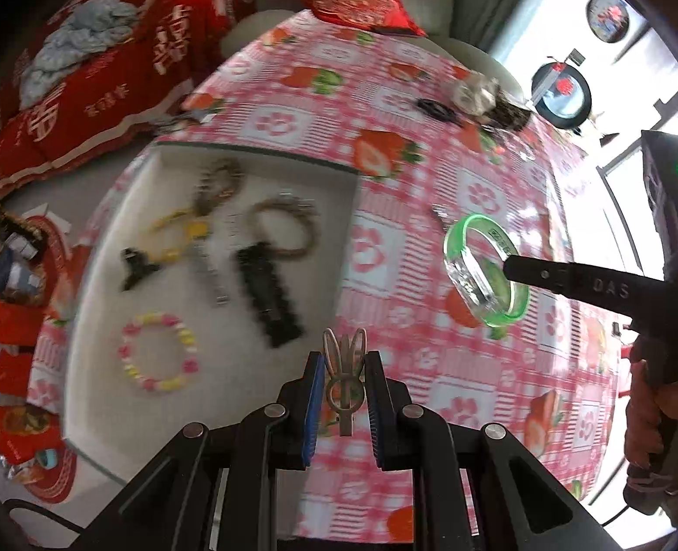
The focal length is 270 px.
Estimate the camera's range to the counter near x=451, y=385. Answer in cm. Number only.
20.3
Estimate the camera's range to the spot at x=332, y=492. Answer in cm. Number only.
16.0
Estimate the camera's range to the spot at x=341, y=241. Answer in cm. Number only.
22.3
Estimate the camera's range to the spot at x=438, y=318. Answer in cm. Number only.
22.0
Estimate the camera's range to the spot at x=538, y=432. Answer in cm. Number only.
19.5
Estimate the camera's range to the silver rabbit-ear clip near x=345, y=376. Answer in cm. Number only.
12.1
